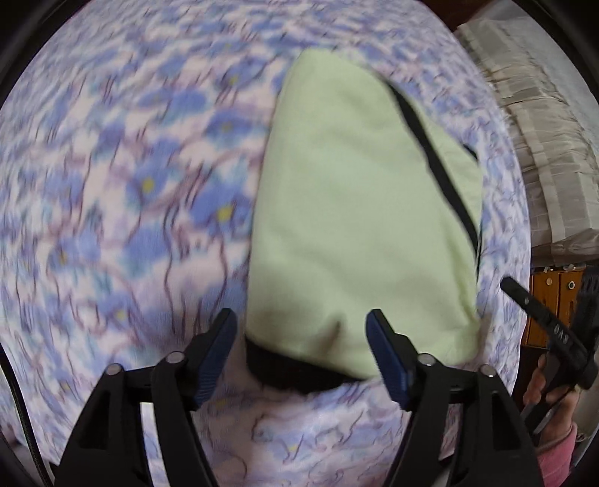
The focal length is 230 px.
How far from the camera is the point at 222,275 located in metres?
0.189

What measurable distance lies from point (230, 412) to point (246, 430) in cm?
2.8

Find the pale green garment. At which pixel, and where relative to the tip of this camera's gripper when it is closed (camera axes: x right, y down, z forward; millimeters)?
(359, 210), offset (49, -70, 47)

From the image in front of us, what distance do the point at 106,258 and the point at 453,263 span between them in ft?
1.137

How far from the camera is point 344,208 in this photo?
6.85 inches

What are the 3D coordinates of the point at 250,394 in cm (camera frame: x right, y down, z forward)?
(-4.4, 12.9, 18.0)

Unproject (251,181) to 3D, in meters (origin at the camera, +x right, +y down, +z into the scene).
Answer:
(-0.044, -0.067, 0.203)

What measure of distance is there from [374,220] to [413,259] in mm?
52

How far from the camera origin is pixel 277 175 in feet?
0.543

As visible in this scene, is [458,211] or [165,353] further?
[458,211]

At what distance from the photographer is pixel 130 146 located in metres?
0.166

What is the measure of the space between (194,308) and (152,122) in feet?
0.630

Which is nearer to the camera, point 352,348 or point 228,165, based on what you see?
point 352,348

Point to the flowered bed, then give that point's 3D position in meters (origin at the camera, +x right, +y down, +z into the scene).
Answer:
(112, 187), at (-0.177, -0.063, 0.160)

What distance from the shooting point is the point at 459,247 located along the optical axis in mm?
215

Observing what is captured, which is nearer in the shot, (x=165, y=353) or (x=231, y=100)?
(x=165, y=353)

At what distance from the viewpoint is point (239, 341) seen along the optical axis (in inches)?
7.40

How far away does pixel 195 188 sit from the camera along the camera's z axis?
0.186 meters

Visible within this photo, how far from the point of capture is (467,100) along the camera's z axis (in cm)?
31.7
